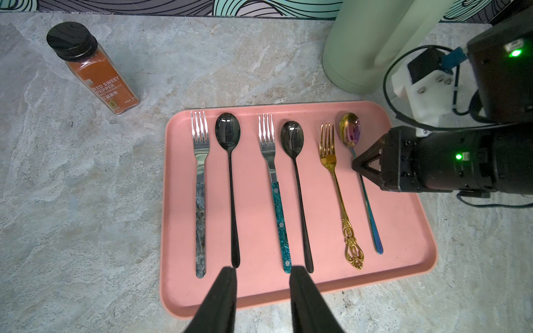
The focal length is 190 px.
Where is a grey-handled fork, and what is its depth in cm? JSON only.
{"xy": [200, 133], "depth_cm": 29.6}
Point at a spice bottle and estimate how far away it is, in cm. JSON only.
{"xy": [76, 46], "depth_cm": 21.0}
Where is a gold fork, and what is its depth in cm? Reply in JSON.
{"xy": [354, 254], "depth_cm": 26.3}
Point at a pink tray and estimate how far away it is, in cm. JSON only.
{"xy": [408, 258], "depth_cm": 27.0}
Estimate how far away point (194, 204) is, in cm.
26.4
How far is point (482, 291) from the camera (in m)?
0.267
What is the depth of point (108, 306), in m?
0.219
